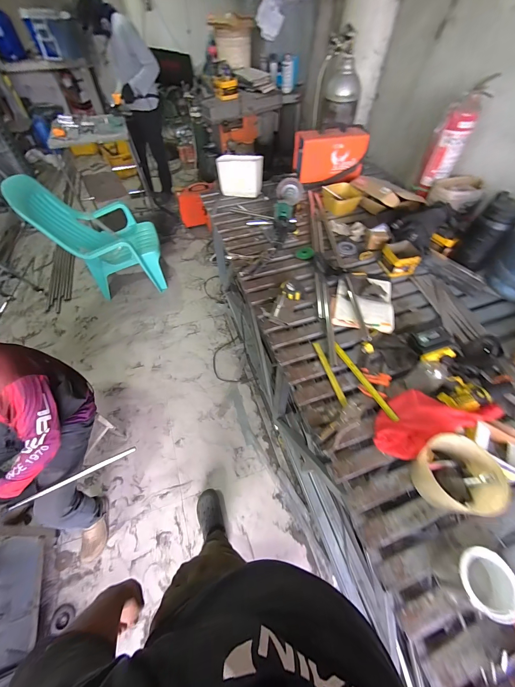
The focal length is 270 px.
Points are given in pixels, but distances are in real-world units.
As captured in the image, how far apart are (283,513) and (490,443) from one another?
40.18 inches

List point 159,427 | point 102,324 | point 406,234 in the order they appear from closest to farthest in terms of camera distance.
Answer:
point 406,234 < point 159,427 < point 102,324

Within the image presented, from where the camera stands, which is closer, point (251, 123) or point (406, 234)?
point (406, 234)

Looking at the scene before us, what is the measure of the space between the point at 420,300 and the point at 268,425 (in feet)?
3.508

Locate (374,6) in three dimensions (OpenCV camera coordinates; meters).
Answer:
(0.634, -1.826, 1.465)

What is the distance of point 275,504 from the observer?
139.9cm

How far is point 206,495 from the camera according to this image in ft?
4.387

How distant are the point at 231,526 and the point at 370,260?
4.753 ft

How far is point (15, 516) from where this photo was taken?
1.293 m

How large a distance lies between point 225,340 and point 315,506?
120.6 centimetres

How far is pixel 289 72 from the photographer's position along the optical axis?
6.793ft

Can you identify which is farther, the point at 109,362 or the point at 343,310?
the point at 109,362

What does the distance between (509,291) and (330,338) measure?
0.735 meters

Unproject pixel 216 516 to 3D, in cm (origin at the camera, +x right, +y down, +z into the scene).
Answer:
(-20.1, 84.1, 131.7)

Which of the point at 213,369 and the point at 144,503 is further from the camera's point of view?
the point at 213,369

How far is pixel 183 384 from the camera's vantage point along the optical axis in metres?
1.795

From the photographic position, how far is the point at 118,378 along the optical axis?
182.5 centimetres

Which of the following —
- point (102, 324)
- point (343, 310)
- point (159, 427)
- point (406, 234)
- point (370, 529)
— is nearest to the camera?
point (370, 529)

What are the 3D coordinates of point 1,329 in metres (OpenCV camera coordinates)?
(-1.930, -0.104, 2.039)

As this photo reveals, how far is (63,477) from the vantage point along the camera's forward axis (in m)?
1.050

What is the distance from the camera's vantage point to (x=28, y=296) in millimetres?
2251

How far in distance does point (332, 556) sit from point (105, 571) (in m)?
1.030

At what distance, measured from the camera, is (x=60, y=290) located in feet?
7.522
